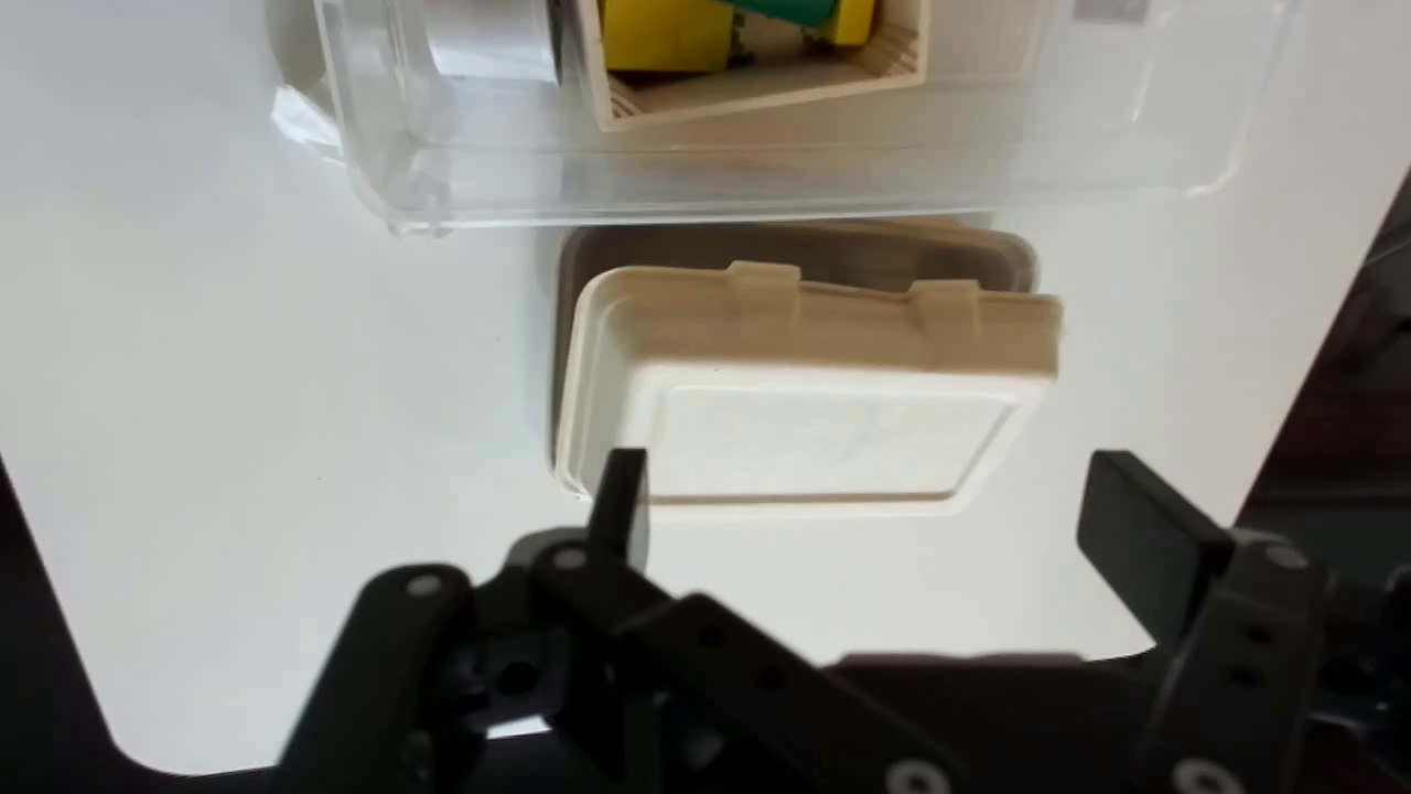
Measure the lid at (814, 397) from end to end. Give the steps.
Real span ≈ 20.9 cm
Opposite edges: (565, 376), (1028, 415)
Span in the image = √((1028 - 565)² + (415 - 376)²) = 465 px
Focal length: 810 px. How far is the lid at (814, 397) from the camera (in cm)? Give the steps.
Distance from the camera = focal length · real span / span in the image = 810 · 20.9 / 465 = 36.4 cm
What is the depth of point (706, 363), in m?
0.314
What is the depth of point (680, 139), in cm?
32.5
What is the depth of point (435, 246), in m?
0.381
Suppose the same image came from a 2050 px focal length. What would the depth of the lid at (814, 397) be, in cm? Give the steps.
Distance from the camera = focal length · real span / span in the image = 2050 · 20.9 / 465 = 92.1 cm
